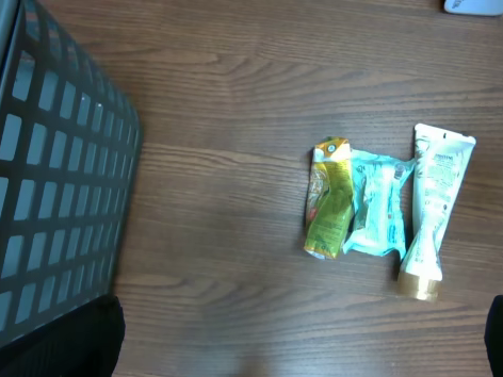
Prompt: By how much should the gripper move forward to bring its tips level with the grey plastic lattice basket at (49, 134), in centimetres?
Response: 15.2 centimeters.

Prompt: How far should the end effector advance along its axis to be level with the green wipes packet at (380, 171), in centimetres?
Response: 30.2 centimeters.

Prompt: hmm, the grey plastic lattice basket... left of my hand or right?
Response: Left.

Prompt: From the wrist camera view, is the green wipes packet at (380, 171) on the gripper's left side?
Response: Nope.

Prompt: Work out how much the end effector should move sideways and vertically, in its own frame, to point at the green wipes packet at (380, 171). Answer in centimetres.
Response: Right 9.5 centimeters, down 8.3 centimeters.

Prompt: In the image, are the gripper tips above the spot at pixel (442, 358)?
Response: Yep.

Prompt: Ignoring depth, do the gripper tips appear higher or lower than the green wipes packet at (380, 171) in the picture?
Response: Lower.

